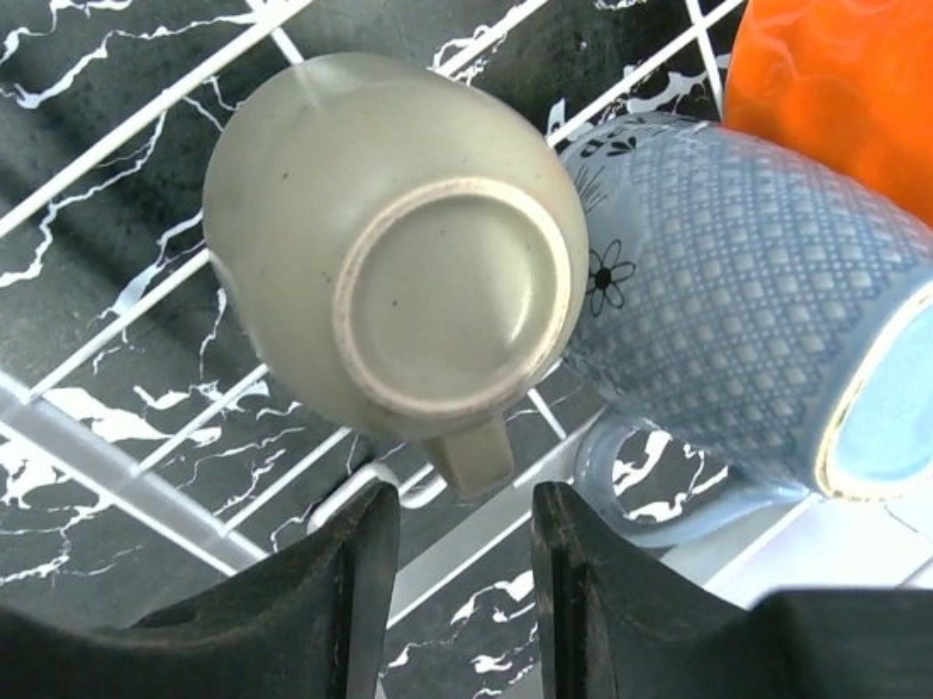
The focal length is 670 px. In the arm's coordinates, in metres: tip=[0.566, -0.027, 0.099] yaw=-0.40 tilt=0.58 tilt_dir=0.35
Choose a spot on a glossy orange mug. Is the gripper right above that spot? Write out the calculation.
Glossy orange mug: at (910, 94)
Going straight down, the gripper lands at: (362, 357)
Offset right in the picture ≈ 0.084 m
Offset up in the picture ≈ 0.081 m
Picture right, in the arm's axes = (cos(yaw), sin(yaw)) = (cos(-0.40), sin(-0.40)) = (0.921, -0.389)
Picture up, in the arm's axes = (-sin(yaw), cos(yaw)) = (0.389, 0.921)
Move = offset right × picture right + offset up × picture up = 0.084 × (0.921, -0.389) + 0.081 × (0.389, 0.921) = (0.109, 0.042) m
New position = tip + move = (0.566, -0.027) + (0.109, 0.042) = (0.675, 0.015) m
Length of the move = √(0.109² + 0.042²) = 0.117 m
Lined up (within 0.02 m)? 0.117 ≥ 0.02, so no
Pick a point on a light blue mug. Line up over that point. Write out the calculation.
Light blue mug: at (774, 318)
Going straight down, the gripper lands at: (362, 357)
Offset right in the picture ≈ 0.039 m
Offset up in the picture ≈ 0.048 m
Picture right, in the arm's axes = (cos(yaw), sin(yaw)) = (cos(-0.40), sin(-0.40)) = (0.921, -0.389)
Picture up, in the arm's axes = (-sin(yaw), cos(yaw)) = (0.389, 0.921)
Move = offset right × picture right + offset up × picture up = 0.039 × (0.921, -0.389) + 0.048 × (0.389, 0.921) = (0.055, 0.029) m
New position = tip + move = (0.566, -0.027) + (0.055, 0.029) = (0.621, 0.002) m
Length of the move = √(0.055² + 0.029²) = 0.062 m
Lined up already (within 0.02 m)? 0.062 ≥ 0.02, so no
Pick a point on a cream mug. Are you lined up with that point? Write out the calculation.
Cream mug: at (396, 229)
Going straight down, the gripper lands at: (362, 357)
Offset right in the picture ≈ -0.019 m, after correcting for the viewing angle (in raw pixels, the point is right of the landing spot)
Offset up in the picture ≈ 0.064 m
Picture right, in the arm's axes = (cos(yaw), sin(yaw)) = (cos(-0.40), sin(-0.40)) = (0.921, -0.389)
Picture up, in the arm's axes = (-sin(yaw), cos(yaw)) = (0.389, 0.921)
Move = offset right × picture right + offset up × picture up = -0.019 × (0.921, -0.389) + 0.064 × (0.389, 0.921) = (0.007, 0.066) m
New position = tip + move = (0.566, -0.027) + (0.007, 0.066) = (0.573, 0.039) m
Length of the move = √(0.007² + 0.066²) = 0.066 m
Lined up (within 0.02 m)? 0.066 ≥ 0.02, so no
